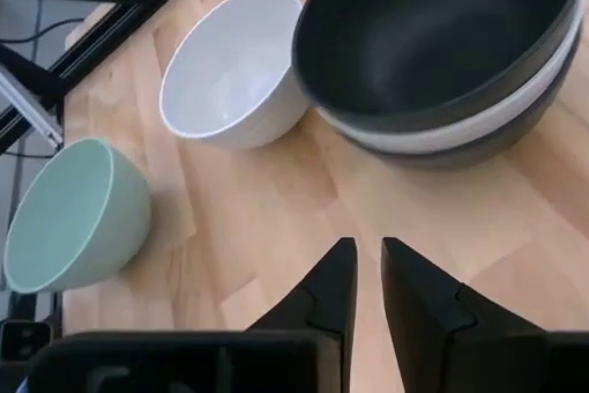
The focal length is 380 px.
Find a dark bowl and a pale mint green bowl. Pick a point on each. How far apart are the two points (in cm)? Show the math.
Dark bowl: at (418, 46), depth ≈ 25.5 cm
Pale mint green bowl: at (77, 232), depth ≈ 39.4 cm
Offset across the image ≈ 36.0 cm
Depth offset = 39.4 − 25.5 = 13.9 cm
Total distance = √(offset across the image² + depth offset²) = √(36.0² + 13.9²) = 38.6 cm
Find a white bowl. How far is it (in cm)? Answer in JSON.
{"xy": [233, 103], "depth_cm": 36.5}
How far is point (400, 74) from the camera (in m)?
0.254
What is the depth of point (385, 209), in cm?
27.3
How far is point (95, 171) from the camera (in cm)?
38.8
